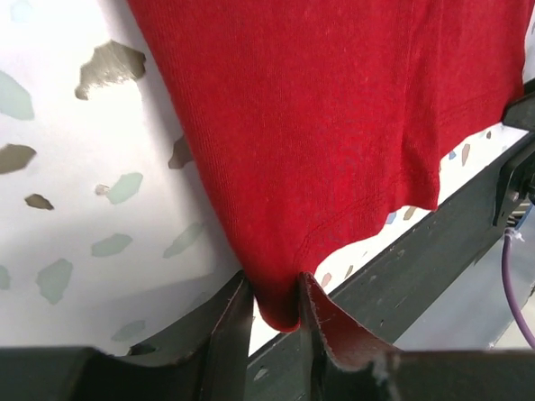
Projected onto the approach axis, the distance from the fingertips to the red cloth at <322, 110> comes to 4.1 cm.
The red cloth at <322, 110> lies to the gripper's right.
